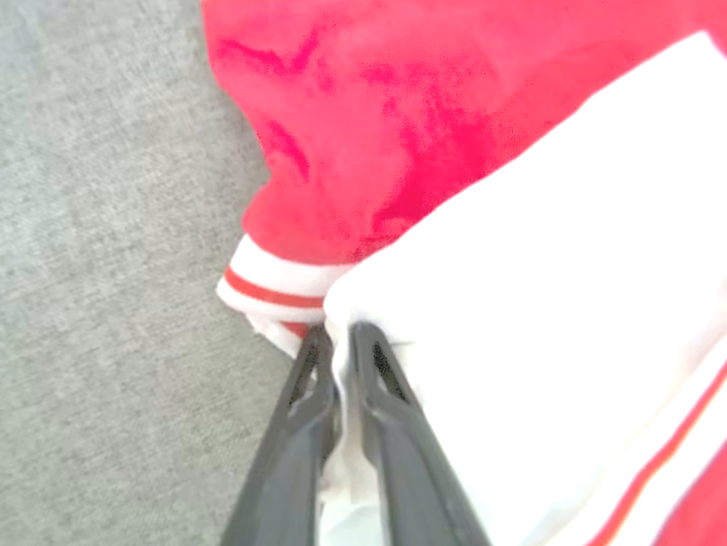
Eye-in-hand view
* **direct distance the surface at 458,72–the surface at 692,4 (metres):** 0.07
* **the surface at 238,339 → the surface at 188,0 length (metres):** 0.08
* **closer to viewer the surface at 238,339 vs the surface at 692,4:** surface at 238,339
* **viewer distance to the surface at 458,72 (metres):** 0.11
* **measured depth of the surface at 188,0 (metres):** 0.11
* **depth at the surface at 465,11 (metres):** 0.11
